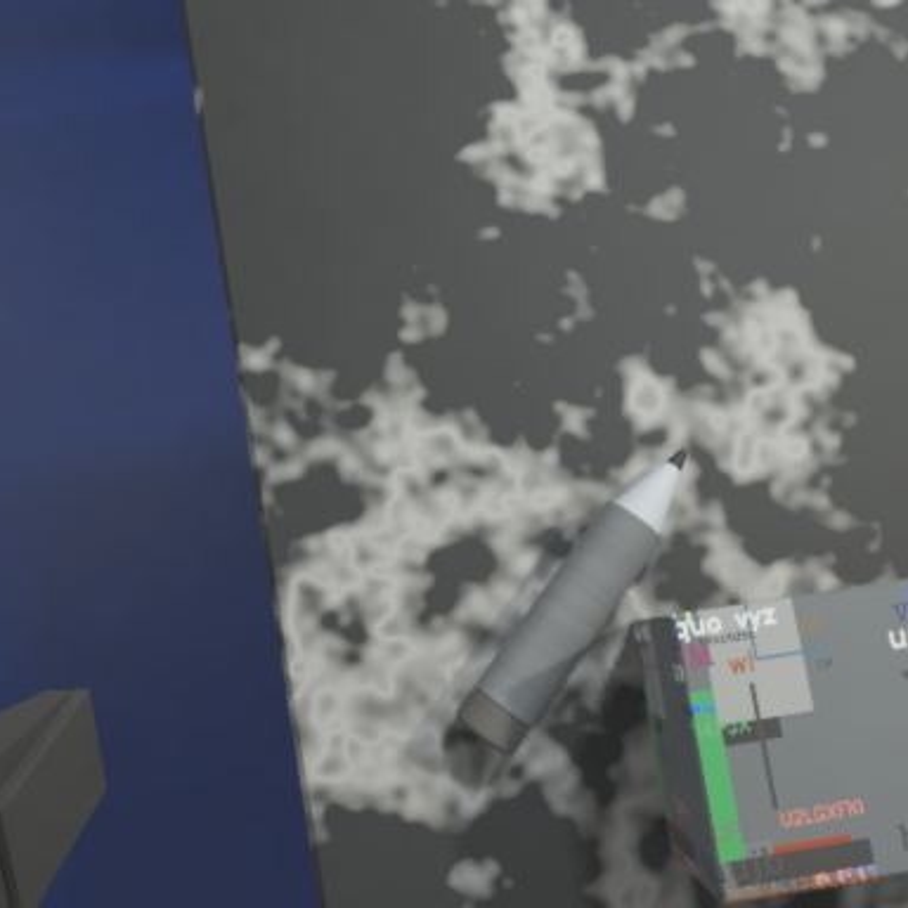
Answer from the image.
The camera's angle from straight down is 11°.
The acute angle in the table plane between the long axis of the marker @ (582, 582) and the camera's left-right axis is 53°.
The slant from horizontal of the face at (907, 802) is 0°.
